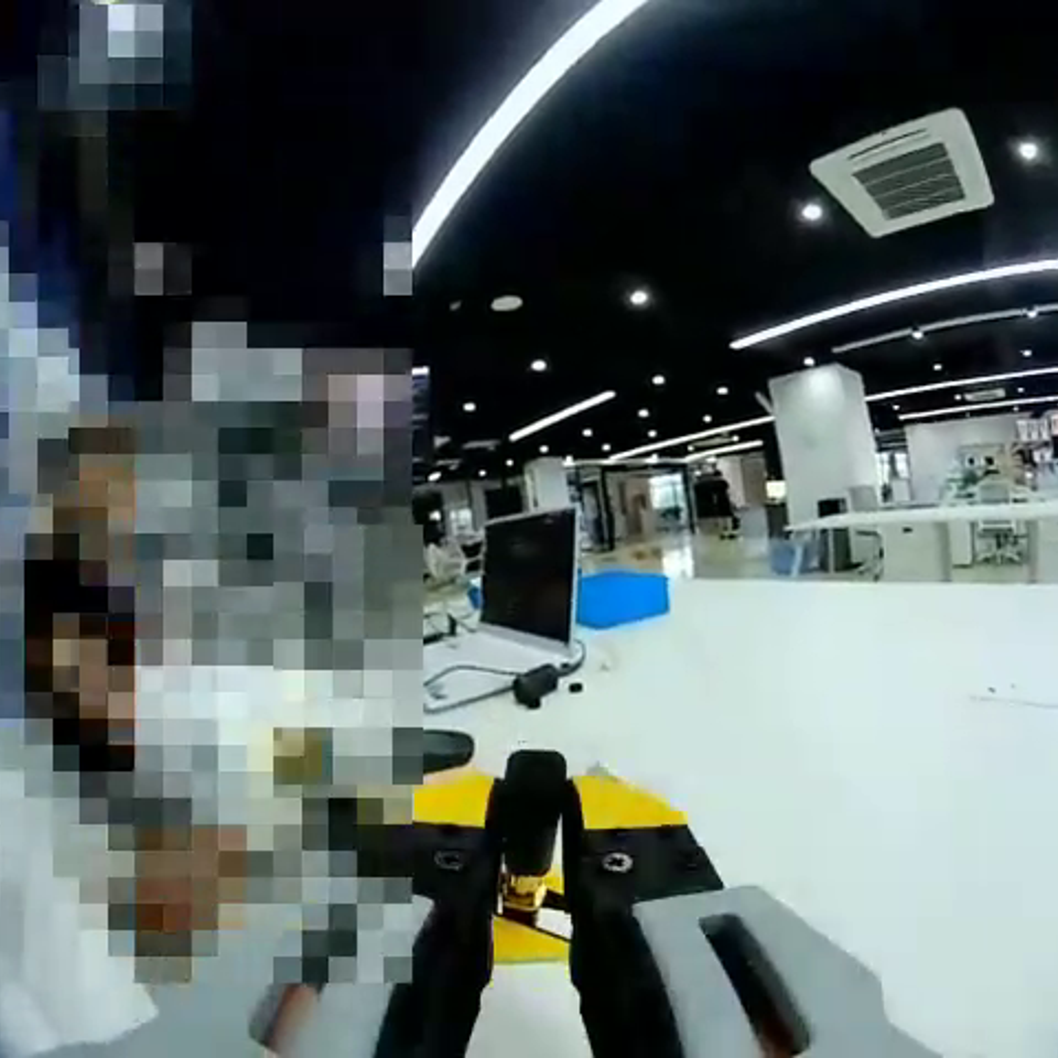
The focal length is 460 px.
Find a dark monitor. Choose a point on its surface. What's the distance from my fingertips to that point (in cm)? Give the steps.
Where the fingertips would meet: at (584, 742), depth ~ 12.8 cm
Dark monitor: at (532, 549), depth ~ 84.5 cm
Forward = object depth - fingertip depth = 84.5 - 12.8 = 71.7 cm
Right of the fingertips ~ -3.7 cm
Down from the fingertips ~ -6.2 cm
Straight-line distance = sqrt(forward**2 + right**2 + down**2) = sqrt(71.7**2 + (-3.7)**2 + (-6.2)**2) = 72.1 cm
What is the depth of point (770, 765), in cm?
37.2
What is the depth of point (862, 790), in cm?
28.7
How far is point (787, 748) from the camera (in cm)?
39.5
